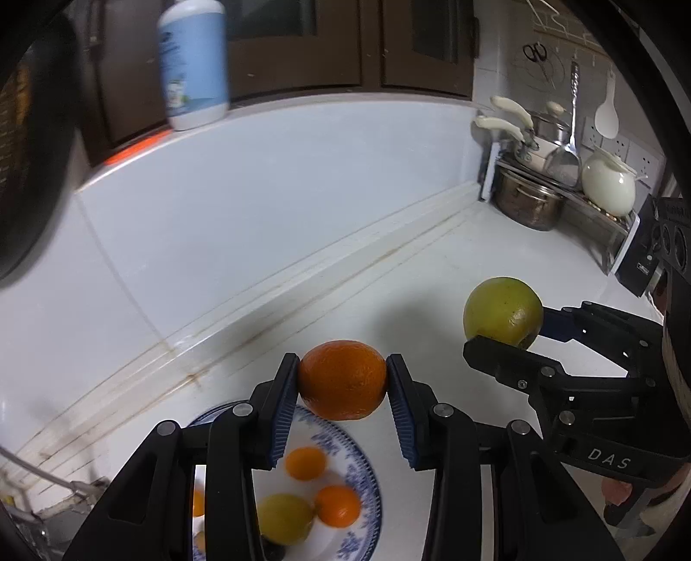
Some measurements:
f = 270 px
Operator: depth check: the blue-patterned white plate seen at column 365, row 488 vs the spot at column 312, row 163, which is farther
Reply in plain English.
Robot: Depth comparison of the blue-patterned white plate seen at column 365, row 488 and the spot at column 312, row 163: the farther is the spot at column 312, row 163.
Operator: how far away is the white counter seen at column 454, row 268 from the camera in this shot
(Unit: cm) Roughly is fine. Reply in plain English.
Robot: The depth of the white counter seen at column 454, row 268 is 38 cm.
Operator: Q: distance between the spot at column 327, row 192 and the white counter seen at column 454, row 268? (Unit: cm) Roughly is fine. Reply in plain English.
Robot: The vector from the spot at column 327, row 192 to the white counter seen at column 454, row 268 has a length of 22 cm.
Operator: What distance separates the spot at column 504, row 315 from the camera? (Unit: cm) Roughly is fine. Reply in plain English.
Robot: From the lens, the spot at column 504, row 315 is about 10 cm away.
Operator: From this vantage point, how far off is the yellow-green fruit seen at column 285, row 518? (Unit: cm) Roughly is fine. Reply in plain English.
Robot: The yellow-green fruit seen at column 285, row 518 is at a depth of 14 cm.
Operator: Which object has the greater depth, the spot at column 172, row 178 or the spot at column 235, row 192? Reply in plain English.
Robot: Out of the spot at column 172, row 178 and the spot at column 235, row 192, the one further from the camera is the spot at column 235, row 192.
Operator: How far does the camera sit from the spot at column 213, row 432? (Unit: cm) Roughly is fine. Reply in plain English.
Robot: Along the camera's viewing axis, the spot at column 213, row 432 is 6 cm out.
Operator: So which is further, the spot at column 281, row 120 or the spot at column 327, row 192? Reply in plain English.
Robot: Comparing the spot at column 281, row 120 with the spot at column 327, row 192, the object at greater depth is the spot at column 327, row 192.
